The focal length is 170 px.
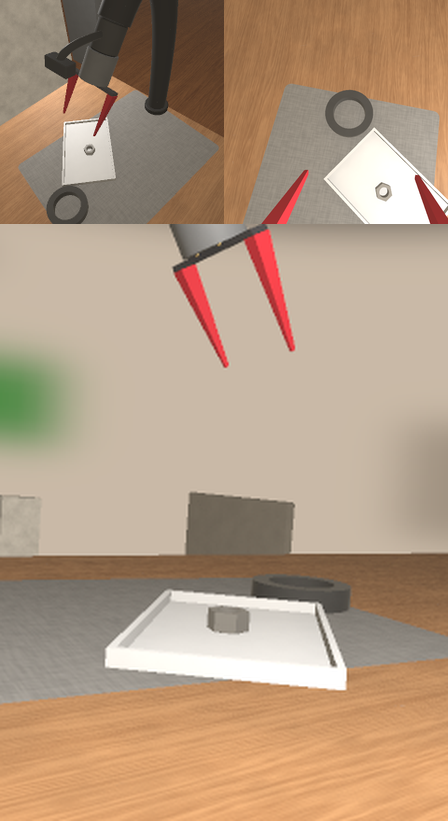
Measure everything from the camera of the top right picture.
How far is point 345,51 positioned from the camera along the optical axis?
18.24 inches

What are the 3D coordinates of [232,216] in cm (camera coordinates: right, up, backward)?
(-21.4, -22.1, -40.0)

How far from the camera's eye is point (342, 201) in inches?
14.99

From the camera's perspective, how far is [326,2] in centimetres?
50.4

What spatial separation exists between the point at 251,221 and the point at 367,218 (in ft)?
0.802

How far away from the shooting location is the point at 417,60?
0.438 meters

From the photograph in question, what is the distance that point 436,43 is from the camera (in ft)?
1.457

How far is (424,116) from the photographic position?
15.84 inches

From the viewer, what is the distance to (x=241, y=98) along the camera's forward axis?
460 millimetres

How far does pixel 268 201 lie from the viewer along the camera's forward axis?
15.67 inches

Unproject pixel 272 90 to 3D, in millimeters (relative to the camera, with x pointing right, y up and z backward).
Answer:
(-153, 55, -457)

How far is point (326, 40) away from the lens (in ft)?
1.562

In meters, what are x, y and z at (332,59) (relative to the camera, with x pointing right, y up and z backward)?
(-0.006, 0.140, -0.461)

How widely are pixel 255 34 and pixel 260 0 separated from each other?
109 millimetres
